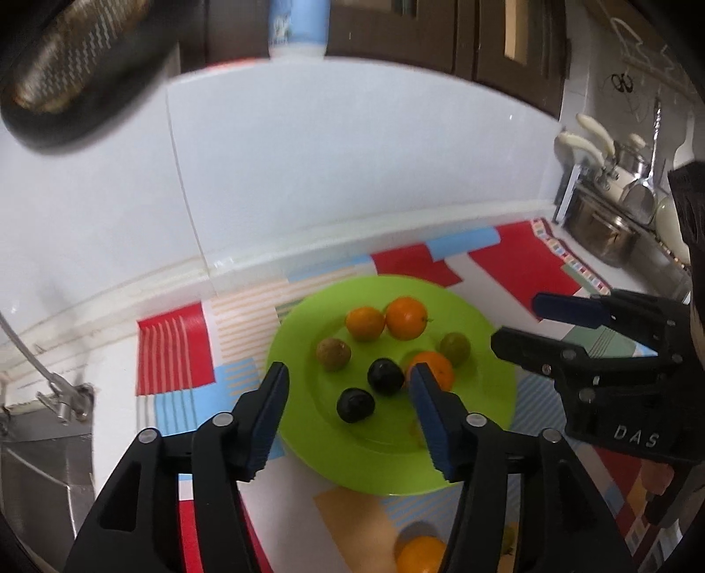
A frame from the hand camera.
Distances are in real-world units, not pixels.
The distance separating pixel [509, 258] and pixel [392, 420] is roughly 317 millimeters.
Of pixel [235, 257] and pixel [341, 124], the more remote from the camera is pixel [235, 257].
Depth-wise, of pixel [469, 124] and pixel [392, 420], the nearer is pixel [392, 420].
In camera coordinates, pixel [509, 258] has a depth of 365 millimeters.
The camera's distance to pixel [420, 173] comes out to 304 millimeters.
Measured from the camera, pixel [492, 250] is 374 millimeters away.
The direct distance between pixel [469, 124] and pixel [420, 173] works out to 106 millimeters.
